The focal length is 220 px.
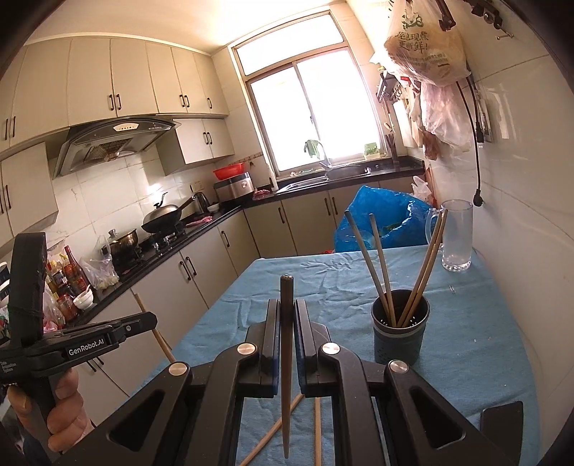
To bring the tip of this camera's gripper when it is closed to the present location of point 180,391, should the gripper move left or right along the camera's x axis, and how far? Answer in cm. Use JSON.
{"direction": "left", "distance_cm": 3.4}

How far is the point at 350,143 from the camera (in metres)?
1.84

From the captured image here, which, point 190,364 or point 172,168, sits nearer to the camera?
point 190,364

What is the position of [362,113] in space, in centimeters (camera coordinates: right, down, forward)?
(73.6, -124.0, 164.9)

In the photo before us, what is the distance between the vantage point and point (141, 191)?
1.47 metres

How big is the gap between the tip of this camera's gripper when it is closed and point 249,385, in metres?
0.07

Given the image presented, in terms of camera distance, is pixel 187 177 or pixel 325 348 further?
pixel 187 177

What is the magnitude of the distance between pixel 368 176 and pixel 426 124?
2.754ft

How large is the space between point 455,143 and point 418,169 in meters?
0.83

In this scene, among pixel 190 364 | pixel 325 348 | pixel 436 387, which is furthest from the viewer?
pixel 190 364

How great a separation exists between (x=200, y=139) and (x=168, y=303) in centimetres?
143.9

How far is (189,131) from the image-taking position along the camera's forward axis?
5.178ft

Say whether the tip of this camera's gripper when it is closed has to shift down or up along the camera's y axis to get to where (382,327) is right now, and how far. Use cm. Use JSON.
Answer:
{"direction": "down", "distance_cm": 6.2}

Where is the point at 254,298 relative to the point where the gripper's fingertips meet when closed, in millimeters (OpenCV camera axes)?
(-75, 93, 433)

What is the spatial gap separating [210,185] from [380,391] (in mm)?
2394

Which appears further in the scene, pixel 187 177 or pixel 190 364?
pixel 187 177

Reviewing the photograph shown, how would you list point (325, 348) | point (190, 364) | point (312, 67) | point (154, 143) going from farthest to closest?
point (312, 67) > point (154, 143) > point (190, 364) > point (325, 348)

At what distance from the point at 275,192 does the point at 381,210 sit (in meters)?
1.13

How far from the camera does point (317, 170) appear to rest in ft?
6.76

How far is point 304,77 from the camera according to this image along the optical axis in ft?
5.44

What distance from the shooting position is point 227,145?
2.07 metres

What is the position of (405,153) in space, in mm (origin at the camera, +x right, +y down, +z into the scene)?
(1051, -811, 1537)

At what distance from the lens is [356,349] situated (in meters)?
0.33

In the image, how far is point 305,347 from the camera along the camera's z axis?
0.08 m

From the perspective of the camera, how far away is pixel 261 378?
0.07m

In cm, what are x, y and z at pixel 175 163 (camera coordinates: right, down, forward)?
(-89.1, -71.0, 158.6)

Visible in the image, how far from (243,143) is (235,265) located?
1.31 m
